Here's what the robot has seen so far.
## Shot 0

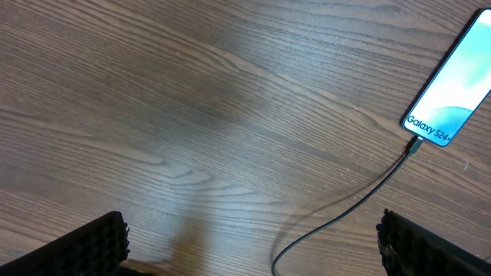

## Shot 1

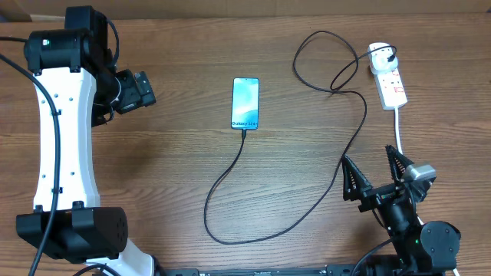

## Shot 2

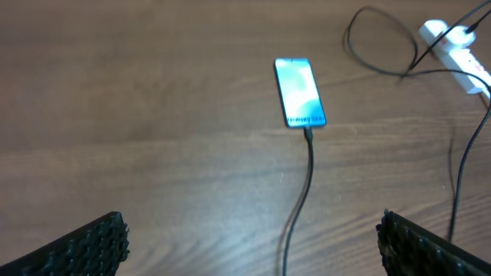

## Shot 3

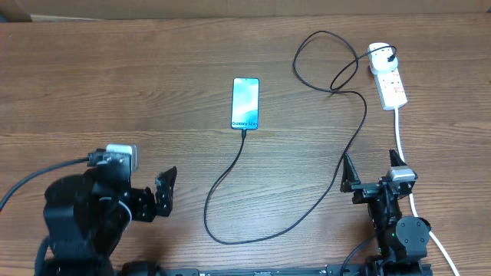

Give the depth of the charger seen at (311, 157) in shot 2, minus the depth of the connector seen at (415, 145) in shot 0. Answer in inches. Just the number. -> 3.5
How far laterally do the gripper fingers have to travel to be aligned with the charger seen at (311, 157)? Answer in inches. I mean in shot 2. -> right by 4.4
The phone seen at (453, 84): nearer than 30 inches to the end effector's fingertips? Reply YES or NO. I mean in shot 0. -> YES
